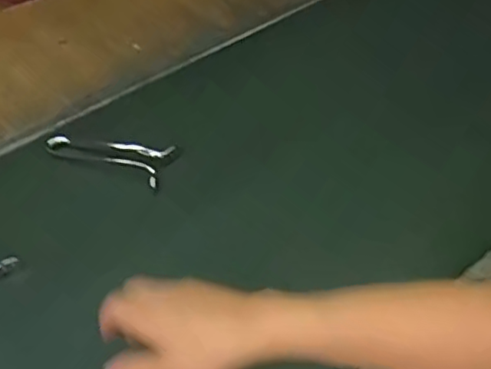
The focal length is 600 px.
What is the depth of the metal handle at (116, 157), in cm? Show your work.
Opposite edges: (45, 142), (178, 156)
Actual span ≈ 16.3 cm
Apparent span = √((178 − 45)² + (156 − 142)²) = 134 px
Depth = focal length × actual span ÷ apparent span = 600 × 16.3 ÷ 134 = 73.0 cm
